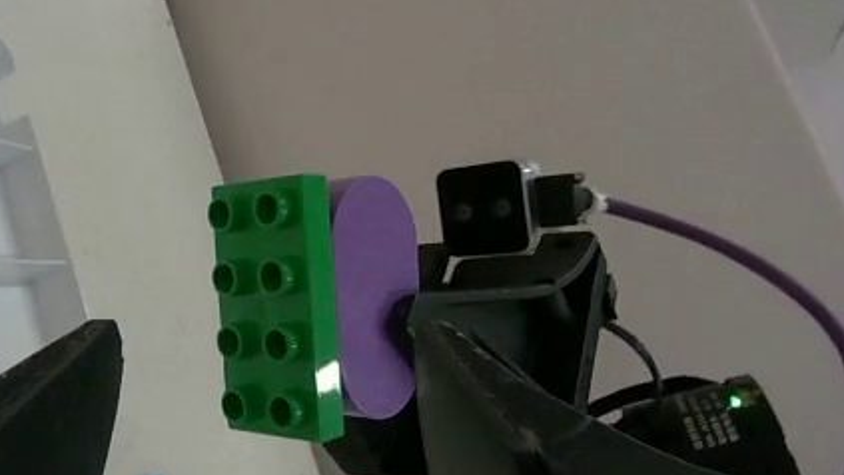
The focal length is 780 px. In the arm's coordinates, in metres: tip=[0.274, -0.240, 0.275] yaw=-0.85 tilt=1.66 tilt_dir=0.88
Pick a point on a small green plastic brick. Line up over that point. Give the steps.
Small green plastic brick: at (274, 250)
Going straight down, the gripper lands: left of the picture
Offset right in the picture ~ 0.010 m
Offset up in the picture ~ 0.038 m
Picture right, in the arm's axes = (cos(yaw), sin(yaw)) = (cos(-0.85), sin(-0.85)) = (0.660, -0.751)
Picture up, in the arm's axes = (-sin(yaw), cos(yaw)) = (0.751, 0.660)
Move = offset right * picture right + offset up * picture up = 0.010 * (0.660, -0.751) + 0.038 * (0.751, 0.660) = (0.035, 0.018) m
New position = tip + move = (0.274, -0.240) + (0.035, 0.018) = (0.309, -0.222) m
Length of the move = sqrt(0.035**2 + 0.018**2) = 0.039 m
Lined up already (within 0.02 m)? 0.039 >= 0.02, so no
